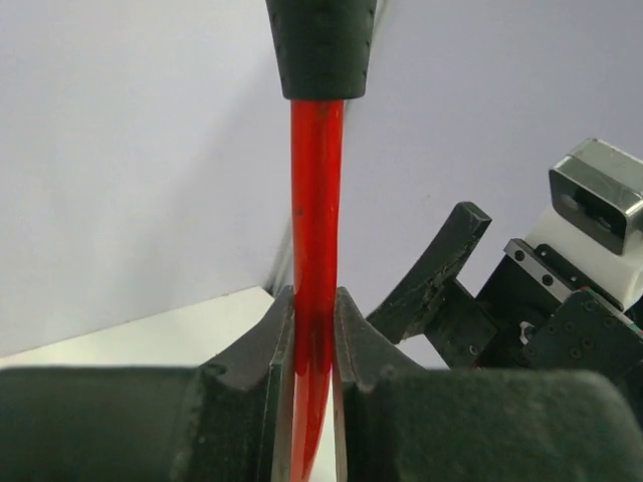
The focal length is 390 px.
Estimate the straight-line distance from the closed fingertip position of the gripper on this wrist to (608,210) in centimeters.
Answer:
12.8

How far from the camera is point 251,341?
0.09m

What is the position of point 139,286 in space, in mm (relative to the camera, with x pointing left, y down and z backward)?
(322, 70, -677)

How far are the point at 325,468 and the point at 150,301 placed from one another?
16.51 inches

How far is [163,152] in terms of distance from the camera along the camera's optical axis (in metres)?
0.57

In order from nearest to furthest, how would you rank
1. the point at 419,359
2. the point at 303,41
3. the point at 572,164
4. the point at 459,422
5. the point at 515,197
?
the point at 459,422
the point at 303,41
the point at 572,164
the point at 515,197
the point at 419,359

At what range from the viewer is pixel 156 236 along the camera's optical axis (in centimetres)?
64.5

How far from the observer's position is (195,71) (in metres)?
0.54

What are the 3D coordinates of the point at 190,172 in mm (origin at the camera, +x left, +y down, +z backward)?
(215, -120, -626)

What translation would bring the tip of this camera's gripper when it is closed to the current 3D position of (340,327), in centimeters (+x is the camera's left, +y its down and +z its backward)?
(-0.8, 0.3, 4.8)

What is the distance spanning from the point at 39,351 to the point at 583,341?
701 mm

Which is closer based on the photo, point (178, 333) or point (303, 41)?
point (303, 41)

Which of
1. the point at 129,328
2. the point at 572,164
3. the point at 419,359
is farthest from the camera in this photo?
the point at 419,359

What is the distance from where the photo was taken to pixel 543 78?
1.906 feet

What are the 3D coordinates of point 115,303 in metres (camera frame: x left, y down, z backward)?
(0.355, 0.097, -0.658)

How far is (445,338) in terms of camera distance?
25.3 centimetres

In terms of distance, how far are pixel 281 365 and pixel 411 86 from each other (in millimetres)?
726

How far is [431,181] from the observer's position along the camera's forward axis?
71.4 centimetres

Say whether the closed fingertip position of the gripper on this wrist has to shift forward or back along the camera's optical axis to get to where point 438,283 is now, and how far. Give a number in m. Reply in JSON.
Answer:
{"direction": "forward", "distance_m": 0.085}

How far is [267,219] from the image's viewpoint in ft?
2.74

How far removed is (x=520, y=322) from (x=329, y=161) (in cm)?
18.3

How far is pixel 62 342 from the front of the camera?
61.9 centimetres

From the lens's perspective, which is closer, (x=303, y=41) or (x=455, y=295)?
(x=303, y=41)

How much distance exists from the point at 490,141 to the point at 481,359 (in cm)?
50.6

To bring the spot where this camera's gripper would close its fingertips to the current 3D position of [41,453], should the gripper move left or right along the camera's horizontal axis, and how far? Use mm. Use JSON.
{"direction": "left", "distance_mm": 18}

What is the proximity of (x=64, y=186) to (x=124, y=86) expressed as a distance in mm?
148
